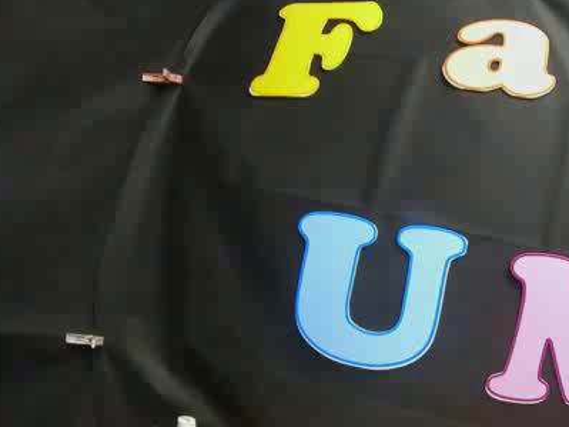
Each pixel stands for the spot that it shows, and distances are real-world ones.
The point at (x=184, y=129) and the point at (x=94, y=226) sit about 359 mm from each other.
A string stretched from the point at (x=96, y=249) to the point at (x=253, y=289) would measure 429 mm.
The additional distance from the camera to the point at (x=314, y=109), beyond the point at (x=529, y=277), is 299 mm.
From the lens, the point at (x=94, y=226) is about 1094 mm away.
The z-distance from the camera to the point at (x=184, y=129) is 1217 mm.
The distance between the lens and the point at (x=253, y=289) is 1004 mm.
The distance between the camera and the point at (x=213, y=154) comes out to 1144 mm.
